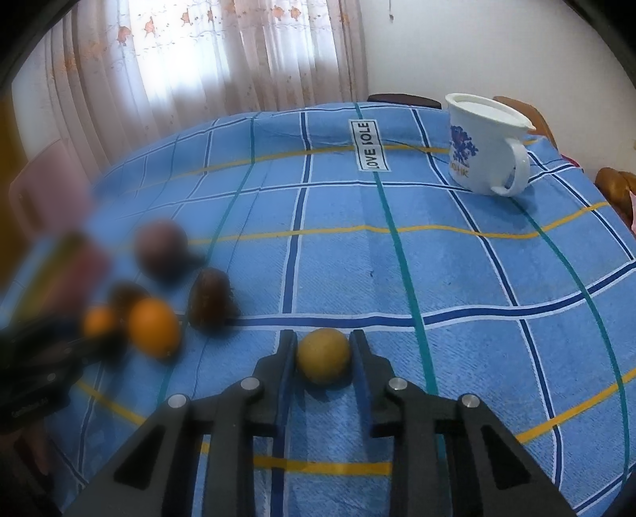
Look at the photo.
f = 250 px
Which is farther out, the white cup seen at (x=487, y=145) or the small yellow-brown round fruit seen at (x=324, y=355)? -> The white cup is further.
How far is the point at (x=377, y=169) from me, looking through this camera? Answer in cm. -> It's about 25.8 centimetres away.
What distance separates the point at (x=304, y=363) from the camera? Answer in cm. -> 10.4 centimetres or so.
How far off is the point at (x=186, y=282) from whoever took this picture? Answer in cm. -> About 17.4 centimetres from the camera.
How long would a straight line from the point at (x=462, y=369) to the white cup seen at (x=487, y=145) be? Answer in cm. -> Somewhere around 20.3 centimetres.
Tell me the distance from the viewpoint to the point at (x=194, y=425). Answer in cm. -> Its depth is about 6.1 centimetres.
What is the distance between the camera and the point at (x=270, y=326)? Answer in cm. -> Estimated at 13.8 centimetres.
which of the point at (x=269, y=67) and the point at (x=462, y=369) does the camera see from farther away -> The point at (x=269, y=67).
